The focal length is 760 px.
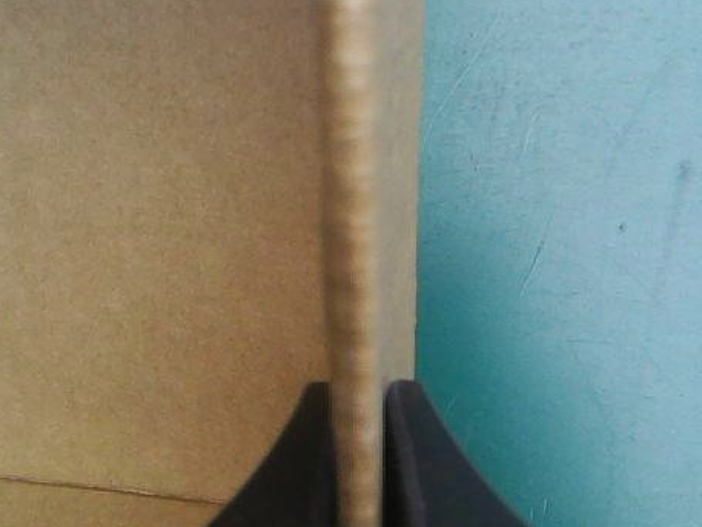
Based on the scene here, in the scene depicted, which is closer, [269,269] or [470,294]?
[269,269]

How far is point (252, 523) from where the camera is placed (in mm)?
80

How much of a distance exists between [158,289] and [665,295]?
0.245 meters

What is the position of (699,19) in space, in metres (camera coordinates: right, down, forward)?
(0.163, -0.114, 0.353)

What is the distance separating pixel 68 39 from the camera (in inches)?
6.41

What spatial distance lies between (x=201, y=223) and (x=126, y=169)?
2.1 cm

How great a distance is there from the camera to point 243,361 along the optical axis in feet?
0.595

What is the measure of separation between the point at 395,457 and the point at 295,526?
0.067ft

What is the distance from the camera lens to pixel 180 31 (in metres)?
0.158

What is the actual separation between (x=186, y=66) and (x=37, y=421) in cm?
10.1

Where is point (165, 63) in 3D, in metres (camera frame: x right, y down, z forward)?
(-0.040, -0.043, 0.162)

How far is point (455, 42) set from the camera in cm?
38.1

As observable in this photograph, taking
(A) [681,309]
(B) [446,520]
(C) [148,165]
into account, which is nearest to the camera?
(B) [446,520]

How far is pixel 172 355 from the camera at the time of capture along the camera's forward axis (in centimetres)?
18.4

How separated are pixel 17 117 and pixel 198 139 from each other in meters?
0.042

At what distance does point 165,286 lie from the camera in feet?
0.584

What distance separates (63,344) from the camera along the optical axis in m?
0.189

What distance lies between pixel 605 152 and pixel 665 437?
130 mm

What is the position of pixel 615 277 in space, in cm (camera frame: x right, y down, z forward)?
(12.0, 0.6, 34.5)

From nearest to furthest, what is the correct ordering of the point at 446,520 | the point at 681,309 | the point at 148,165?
the point at 446,520, the point at 148,165, the point at 681,309

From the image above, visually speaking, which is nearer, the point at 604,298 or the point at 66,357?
the point at 66,357

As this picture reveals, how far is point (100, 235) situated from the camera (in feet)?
0.580

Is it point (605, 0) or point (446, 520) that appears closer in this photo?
point (446, 520)
